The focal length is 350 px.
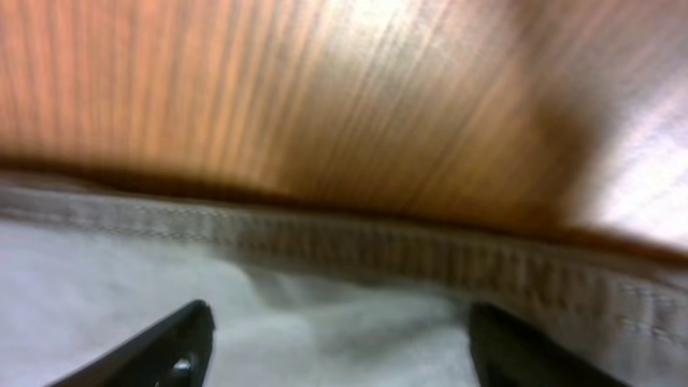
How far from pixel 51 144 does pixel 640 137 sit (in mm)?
164

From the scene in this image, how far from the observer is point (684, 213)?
6.9 centimetres

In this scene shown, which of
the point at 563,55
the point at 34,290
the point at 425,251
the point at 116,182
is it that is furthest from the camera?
the point at 34,290

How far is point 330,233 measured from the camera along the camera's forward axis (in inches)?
3.64

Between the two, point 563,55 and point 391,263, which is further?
point 391,263

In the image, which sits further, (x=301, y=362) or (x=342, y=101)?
(x=301, y=362)

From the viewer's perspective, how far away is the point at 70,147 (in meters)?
0.12

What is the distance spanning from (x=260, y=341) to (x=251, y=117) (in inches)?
3.04

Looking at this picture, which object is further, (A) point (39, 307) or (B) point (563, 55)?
(A) point (39, 307)

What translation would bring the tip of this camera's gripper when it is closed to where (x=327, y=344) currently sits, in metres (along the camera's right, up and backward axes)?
(-0.004, -0.014, -0.017)

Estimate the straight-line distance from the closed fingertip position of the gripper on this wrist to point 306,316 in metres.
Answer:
0.02

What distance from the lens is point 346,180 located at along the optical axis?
89 millimetres

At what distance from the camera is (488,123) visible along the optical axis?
7.2 centimetres

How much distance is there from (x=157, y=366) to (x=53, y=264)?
0.311ft

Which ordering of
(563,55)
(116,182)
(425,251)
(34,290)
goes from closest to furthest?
(563,55), (425,251), (116,182), (34,290)

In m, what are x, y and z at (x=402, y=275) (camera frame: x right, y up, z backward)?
(0.016, -0.022, -0.090)

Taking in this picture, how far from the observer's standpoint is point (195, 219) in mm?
104

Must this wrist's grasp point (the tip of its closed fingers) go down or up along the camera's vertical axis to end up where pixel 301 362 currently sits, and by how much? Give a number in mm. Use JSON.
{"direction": "down", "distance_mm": 23}

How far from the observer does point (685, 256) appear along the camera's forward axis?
7.3 centimetres

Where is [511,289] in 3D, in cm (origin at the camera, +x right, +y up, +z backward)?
(4.1, -2.3, -8.3)

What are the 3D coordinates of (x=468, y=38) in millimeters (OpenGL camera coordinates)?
(24, 29, -65)

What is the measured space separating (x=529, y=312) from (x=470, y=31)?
6.5 cm

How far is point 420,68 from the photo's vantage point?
0.07m

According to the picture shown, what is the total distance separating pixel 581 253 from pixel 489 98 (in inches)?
1.68

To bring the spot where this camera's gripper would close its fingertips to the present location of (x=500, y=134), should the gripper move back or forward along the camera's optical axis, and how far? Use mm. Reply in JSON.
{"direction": "back", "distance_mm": 23}

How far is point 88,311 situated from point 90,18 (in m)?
0.11

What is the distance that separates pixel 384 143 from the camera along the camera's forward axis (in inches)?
3.19
